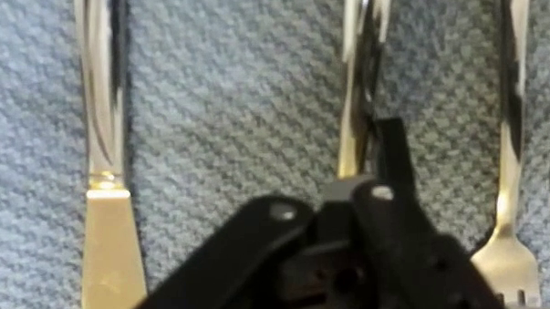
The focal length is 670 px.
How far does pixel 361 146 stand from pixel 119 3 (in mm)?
69

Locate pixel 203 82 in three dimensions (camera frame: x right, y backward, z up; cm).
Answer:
(-1.7, -16.8, 1.8)

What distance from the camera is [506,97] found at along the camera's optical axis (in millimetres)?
169

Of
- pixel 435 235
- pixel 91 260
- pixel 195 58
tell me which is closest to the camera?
pixel 435 235

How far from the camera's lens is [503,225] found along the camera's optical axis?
7.25 inches

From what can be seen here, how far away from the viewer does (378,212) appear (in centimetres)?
11.9

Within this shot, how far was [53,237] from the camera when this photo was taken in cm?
18.6

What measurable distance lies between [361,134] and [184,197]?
0.049m

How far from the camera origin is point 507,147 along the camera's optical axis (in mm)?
174

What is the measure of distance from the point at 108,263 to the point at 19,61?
0.058m

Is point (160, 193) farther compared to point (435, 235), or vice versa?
point (160, 193)

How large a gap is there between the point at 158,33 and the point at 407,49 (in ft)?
0.201

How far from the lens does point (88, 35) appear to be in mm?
161

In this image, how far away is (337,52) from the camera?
16.6cm

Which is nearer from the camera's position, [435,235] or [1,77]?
[435,235]

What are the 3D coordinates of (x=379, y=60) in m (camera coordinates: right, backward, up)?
(0.026, -0.165, 0.024)

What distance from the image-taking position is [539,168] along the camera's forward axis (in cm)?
18.1
